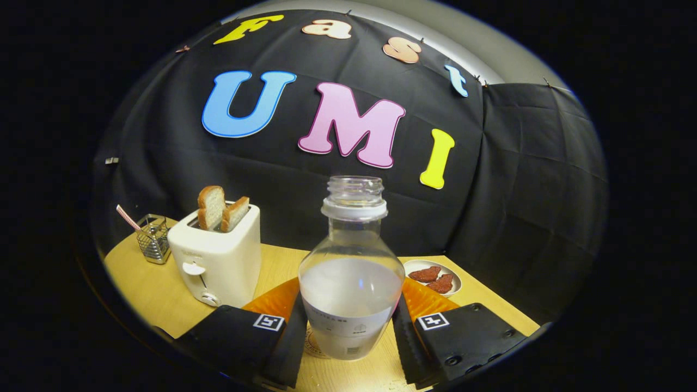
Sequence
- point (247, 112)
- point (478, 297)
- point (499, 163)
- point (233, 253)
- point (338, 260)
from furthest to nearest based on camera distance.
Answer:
point (499, 163)
point (247, 112)
point (478, 297)
point (233, 253)
point (338, 260)

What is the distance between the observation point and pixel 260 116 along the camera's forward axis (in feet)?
1.44

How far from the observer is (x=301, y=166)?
52.6 centimetres

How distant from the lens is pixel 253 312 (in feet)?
0.22

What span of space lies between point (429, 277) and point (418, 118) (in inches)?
26.42

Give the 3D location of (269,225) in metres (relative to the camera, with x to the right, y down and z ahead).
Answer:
(-0.271, 0.084, 0.536)

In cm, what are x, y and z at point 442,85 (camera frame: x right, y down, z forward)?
(46.9, -70.5, 63.8)

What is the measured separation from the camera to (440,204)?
0.78m

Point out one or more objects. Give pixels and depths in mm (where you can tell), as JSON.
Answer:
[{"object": "clear plastic bottle", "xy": [351, 283]}, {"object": "pale round coaster", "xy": [312, 344]}, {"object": "small wire basket", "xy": [153, 239]}, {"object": "small white dish", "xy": [456, 281], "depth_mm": 409}, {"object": "wooden table", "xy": [152, 294]}, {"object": "white toaster", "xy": [218, 261], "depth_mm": 163}]

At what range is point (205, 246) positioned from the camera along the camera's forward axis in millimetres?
157

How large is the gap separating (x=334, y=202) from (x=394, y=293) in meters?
0.07

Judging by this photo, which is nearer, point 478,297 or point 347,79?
point 478,297

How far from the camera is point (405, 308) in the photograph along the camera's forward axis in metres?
0.09

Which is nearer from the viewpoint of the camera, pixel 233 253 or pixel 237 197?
pixel 233 253

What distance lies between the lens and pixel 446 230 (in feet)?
2.79

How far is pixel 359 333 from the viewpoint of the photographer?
0.08m

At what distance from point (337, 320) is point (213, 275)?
19.6 cm

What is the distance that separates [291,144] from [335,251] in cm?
50.2
